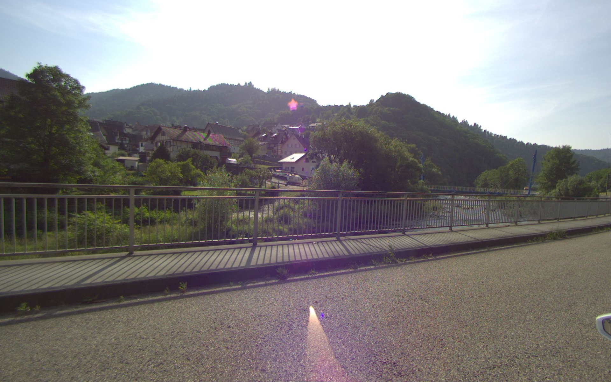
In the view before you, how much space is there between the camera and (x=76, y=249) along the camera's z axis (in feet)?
68.7

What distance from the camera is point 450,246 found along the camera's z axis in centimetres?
820

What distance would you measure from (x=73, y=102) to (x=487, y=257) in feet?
117

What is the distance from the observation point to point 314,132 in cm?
6283

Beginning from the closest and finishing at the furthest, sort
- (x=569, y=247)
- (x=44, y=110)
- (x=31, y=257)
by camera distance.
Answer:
1. (x=569, y=247)
2. (x=31, y=257)
3. (x=44, y=110)

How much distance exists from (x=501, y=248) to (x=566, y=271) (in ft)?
7.13

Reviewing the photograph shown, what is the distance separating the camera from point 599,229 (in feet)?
44.3

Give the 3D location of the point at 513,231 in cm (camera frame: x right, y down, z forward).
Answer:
(685, 121, 1045)

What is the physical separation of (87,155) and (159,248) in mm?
14693

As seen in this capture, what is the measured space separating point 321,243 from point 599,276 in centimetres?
518

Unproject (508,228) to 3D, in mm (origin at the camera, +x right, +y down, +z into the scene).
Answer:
(6951, 1178, 10877)

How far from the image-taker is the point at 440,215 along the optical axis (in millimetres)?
10518

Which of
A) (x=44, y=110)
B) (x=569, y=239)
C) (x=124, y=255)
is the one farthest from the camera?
(x=44, y=110)

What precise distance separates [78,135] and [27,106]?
4.20 m

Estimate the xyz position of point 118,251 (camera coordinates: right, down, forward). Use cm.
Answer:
(-1335, 396, 2214)

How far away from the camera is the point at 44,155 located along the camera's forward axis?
100 feet

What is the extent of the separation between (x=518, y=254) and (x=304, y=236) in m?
5.10

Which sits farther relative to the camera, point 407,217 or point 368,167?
point 368,167

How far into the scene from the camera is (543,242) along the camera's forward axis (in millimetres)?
9589

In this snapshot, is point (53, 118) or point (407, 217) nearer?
point (407, 217)

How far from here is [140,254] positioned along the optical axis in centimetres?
2364

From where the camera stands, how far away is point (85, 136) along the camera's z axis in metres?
31.1

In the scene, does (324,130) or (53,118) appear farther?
(324,130)
